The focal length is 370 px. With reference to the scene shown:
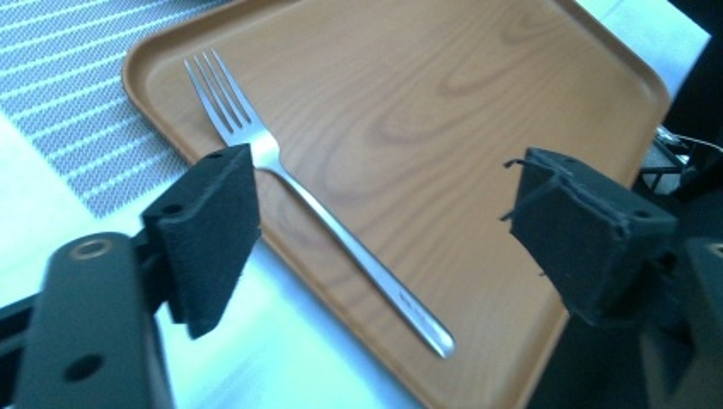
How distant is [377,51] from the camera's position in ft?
0.840

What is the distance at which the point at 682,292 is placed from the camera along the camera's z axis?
66 mm

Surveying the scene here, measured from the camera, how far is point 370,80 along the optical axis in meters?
0.243

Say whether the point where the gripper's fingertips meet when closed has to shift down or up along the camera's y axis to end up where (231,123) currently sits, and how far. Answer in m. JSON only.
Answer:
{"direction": "up", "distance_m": 0.039}

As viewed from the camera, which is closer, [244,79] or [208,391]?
[208,391]

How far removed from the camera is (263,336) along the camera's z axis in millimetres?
166

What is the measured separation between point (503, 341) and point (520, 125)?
158mm

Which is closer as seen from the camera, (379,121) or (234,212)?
(234,212)

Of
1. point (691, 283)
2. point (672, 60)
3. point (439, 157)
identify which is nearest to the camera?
point (691, 283)

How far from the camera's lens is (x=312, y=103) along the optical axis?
8.71 inches

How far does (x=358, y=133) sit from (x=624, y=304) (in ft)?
0.548

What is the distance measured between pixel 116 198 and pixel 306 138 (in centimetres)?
9.7

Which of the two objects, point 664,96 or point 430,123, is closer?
point 430,123

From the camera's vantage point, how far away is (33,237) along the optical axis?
0.153 meters

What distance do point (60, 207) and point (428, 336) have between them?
0.179m

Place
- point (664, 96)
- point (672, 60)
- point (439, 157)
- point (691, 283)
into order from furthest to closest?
point (672, 60) → point (664, 96) → point (439, 157) → point (691, 283)

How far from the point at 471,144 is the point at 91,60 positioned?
0.226m

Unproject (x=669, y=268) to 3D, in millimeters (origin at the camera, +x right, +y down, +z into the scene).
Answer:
(62, 13, 74)

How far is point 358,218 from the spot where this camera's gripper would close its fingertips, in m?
0.093

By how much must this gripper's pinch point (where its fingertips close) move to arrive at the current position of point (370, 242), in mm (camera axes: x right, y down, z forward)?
(0, 25, 89)

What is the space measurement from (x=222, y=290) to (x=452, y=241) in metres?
0.151

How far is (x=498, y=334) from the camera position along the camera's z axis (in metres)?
0.198

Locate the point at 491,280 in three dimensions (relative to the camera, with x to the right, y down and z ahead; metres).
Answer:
(0.074, 0.043, 0.211)

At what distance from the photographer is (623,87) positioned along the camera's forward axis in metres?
0.341

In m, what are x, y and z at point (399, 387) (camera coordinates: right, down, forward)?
(0.018, 0.087, 0.175)

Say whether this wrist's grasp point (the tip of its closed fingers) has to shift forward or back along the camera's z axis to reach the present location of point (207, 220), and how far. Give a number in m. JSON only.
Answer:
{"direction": "back", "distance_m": 0.027}

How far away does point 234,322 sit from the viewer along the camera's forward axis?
0.540 ft
